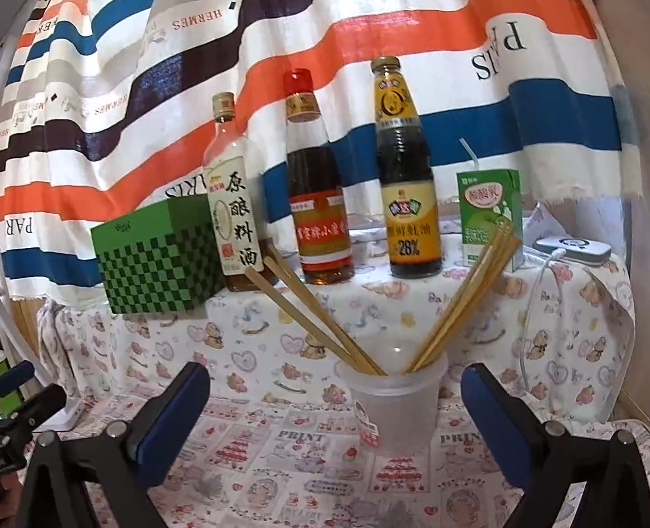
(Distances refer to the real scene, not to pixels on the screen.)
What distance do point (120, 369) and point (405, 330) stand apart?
46.7 centimetres

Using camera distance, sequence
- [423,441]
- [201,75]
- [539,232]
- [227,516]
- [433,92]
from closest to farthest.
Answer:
[227,516]
[423,441]
[433,92]
[539,232]
[201,75]

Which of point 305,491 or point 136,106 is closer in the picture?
point 305,491

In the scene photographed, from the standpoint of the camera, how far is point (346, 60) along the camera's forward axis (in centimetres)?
28.3

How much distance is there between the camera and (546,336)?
0.263 m

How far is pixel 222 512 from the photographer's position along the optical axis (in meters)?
0.180

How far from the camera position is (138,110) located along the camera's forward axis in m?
0.331

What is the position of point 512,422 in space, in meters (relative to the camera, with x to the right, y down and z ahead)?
(0.053, 0.044, 0.063)

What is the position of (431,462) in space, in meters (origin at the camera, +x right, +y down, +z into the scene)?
(0.096, 0.181, 0.215)

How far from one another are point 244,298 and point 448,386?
25.8 centimetres

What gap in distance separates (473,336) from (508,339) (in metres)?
0.043

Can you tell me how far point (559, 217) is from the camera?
33.4 centimetres

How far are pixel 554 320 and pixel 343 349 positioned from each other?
240mm

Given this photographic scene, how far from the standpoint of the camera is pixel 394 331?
29.9 cm

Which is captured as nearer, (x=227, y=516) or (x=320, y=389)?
(x=227, y=516)

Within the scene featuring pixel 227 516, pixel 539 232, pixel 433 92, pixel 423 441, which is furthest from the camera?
pixel 539 232

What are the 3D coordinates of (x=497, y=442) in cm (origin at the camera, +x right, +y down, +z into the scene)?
(5.3, 5.5, 6.8)

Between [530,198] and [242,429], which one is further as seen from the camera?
[242,429]

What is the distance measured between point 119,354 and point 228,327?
0.812ft

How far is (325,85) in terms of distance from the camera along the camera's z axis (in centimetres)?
32.7

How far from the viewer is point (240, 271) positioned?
1.162 ft

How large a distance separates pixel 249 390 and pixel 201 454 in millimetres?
116

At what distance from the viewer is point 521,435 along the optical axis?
2.23 inches
